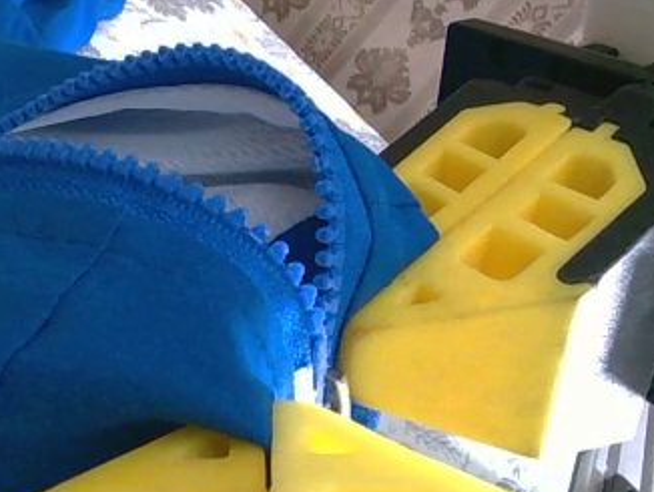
Quick check: how far is the surface at (346, 95) from the surface at (366, 113) in centimetres?
2.8cm.
Of the two, the surface at (247, 131) and the surface at (448, 153), which is closest to the camera?
The surface at (247, 131).
Find the depth of the surface at (424, 75). Measure in centimetres.
75.3cm.
